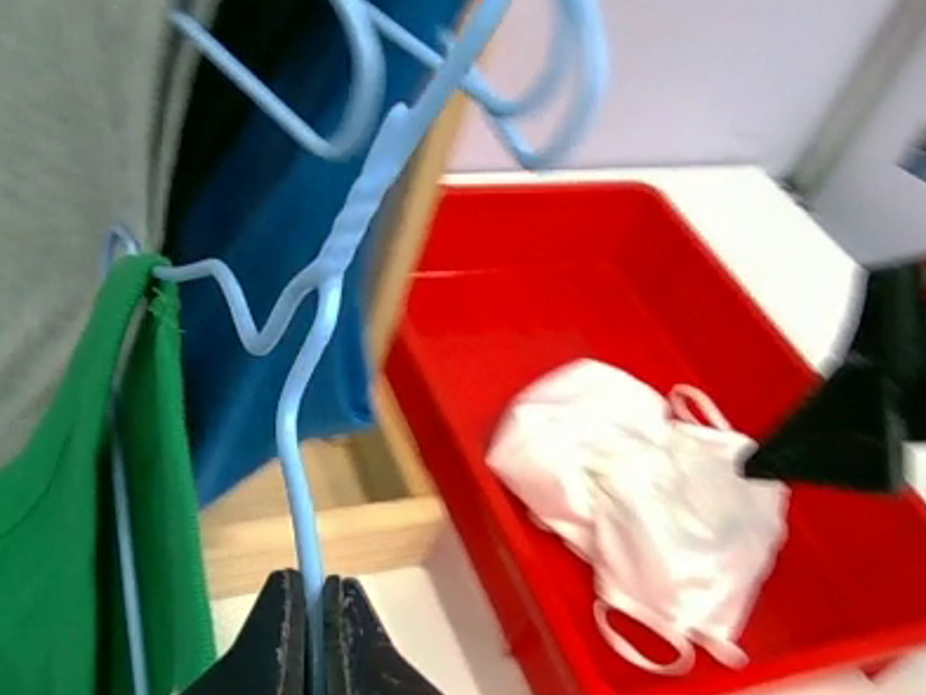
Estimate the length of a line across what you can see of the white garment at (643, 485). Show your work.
Actual span ≈ 20.5 cm
Opposite edges: (566, 369), (739, 630)
Span in pixels = √((739 − 566)² + (630 − 369)²) = 313 px
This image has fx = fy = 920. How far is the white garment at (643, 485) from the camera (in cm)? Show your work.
Depth = focal length × actual span ÷ span in pixels = 920 × 20.5 ÷ 313 = 60.3 cm
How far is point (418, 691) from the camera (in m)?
0.091
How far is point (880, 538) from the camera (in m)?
0.594
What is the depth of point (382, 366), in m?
0.614
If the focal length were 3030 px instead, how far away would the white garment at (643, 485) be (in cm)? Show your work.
Depth = focal length × actual span ÷ span in pixels = 3030 × 20.5 ÷ 313 = 198.5 cm
